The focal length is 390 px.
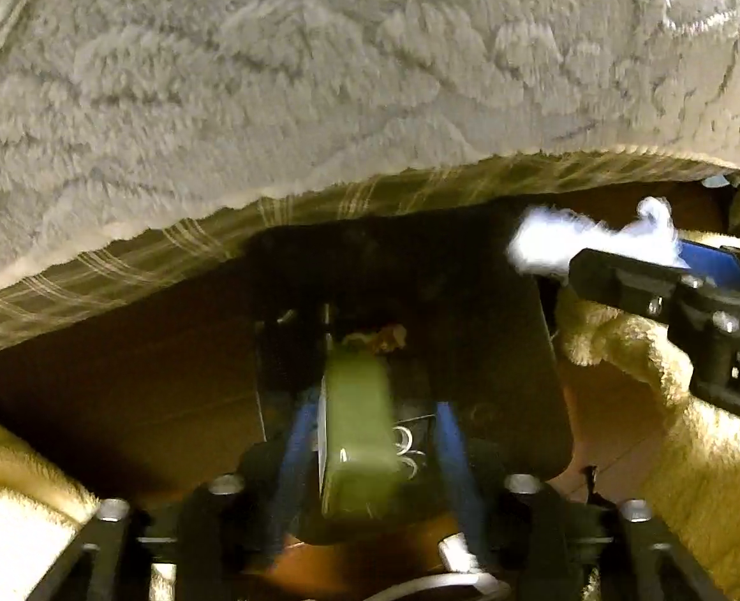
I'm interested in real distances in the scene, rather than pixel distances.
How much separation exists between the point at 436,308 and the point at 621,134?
0.16m

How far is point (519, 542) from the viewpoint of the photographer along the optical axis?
0.07 metres

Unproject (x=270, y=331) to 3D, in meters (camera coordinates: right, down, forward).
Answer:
(-0.060, 0.019, 0.230)

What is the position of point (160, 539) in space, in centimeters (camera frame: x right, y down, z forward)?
(-4.3, 4.8, 6.0)

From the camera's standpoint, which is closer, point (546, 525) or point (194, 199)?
point (546, 525)

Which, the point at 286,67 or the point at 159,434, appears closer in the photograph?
the point at 286,67

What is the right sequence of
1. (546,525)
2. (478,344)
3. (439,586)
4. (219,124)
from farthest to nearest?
1. (439,586)
2. (478,344)
3. (219,124)
4. (546,525)

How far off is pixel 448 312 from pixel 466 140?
0.15 m

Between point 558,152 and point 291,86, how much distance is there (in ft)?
0.40

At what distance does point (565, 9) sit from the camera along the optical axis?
0.243ft

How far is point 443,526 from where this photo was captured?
399 millimetres

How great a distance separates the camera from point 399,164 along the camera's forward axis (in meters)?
0.13

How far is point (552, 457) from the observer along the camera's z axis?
0.759ft

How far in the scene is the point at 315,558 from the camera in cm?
36.8

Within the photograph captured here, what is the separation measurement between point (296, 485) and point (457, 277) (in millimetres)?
199

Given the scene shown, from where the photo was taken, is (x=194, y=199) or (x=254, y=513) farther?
(x=194, y=199)

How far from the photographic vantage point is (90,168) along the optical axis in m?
0.07

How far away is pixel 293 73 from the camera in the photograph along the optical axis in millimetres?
77

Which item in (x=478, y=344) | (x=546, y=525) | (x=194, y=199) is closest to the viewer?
(x=546, y=525)

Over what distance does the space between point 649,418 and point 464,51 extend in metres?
0.62

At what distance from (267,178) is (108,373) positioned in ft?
1.16

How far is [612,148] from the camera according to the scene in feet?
0.52

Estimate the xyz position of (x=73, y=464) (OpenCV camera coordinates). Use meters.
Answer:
(-0.329, 0.177, 0.312)
